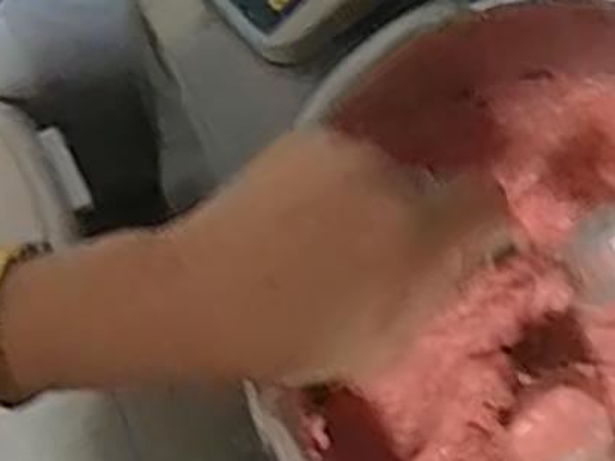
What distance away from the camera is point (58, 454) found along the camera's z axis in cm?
129.7

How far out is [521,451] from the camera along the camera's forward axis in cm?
39.1

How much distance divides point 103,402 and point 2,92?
49.5 centimetres

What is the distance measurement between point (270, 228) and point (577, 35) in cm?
23.3

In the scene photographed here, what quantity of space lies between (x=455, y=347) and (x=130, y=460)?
35.19 inches

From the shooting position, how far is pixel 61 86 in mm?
948

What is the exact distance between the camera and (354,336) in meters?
0.317

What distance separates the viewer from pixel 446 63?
1.579ft

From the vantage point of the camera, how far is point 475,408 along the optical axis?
457 mm

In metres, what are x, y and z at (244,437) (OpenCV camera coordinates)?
(-0.074, 0.250, 1.273)

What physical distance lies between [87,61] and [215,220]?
0.657m

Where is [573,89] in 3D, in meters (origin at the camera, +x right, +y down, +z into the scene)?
(0.132, -0.070, 0.492)

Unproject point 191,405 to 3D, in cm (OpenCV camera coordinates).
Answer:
(-14.1, 21.3, 129.0)

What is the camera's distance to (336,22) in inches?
21.46

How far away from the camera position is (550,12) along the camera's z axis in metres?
0.460

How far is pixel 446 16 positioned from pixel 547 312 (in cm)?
14.8

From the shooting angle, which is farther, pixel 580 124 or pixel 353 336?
pixel 580 124

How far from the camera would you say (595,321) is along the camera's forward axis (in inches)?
19.31

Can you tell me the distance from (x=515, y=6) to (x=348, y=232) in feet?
0.667
